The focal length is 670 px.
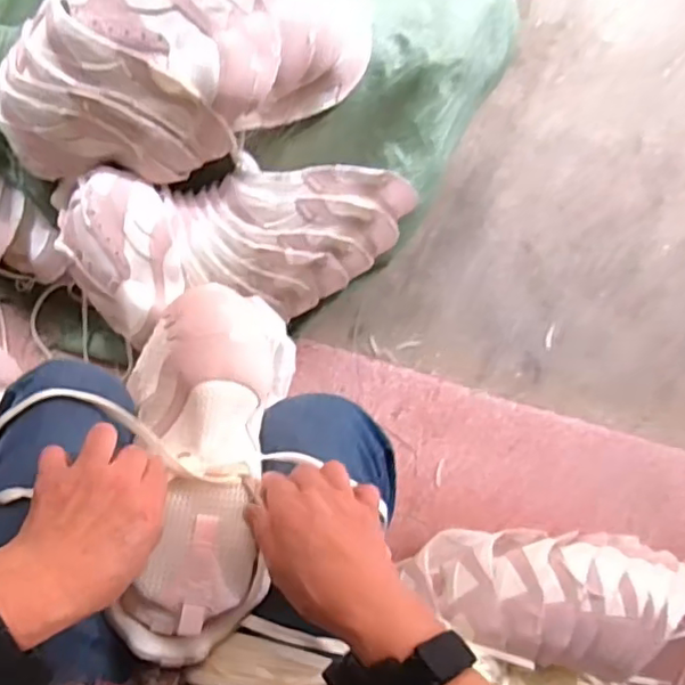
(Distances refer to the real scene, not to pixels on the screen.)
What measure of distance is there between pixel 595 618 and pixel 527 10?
0.992 meters

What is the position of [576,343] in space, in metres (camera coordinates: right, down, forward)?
(0.335, 0.017, 1.116)

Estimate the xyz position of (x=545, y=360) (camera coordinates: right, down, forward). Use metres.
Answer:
(0.289, 0.041, 1.096)

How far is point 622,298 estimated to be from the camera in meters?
1.159

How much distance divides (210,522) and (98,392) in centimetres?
12.3

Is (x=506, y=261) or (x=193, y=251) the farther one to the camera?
(x=506, y=261)

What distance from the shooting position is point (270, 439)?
49.6 cm

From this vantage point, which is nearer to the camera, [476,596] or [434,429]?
[476,596]

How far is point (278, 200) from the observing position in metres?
0.766

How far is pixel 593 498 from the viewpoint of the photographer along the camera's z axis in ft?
3.401

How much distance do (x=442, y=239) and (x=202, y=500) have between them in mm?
774

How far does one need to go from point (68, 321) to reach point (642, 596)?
0.801m

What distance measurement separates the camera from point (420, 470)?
971 mm

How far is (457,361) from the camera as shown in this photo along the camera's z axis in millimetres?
1043

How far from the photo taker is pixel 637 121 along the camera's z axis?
1286 mm

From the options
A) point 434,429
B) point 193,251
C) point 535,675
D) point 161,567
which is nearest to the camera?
point 161,567

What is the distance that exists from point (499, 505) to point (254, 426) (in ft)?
1.929

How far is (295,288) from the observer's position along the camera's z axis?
0.848 meters

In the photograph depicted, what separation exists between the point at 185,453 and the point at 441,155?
58.3 cm

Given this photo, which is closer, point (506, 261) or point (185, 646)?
point (185, 646)

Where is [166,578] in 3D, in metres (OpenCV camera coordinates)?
(-0.115, 0.155, 0.410)

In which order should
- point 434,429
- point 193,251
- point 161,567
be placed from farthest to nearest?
point 434,429 → point 193,251 → point 161,567

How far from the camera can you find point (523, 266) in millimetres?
1137
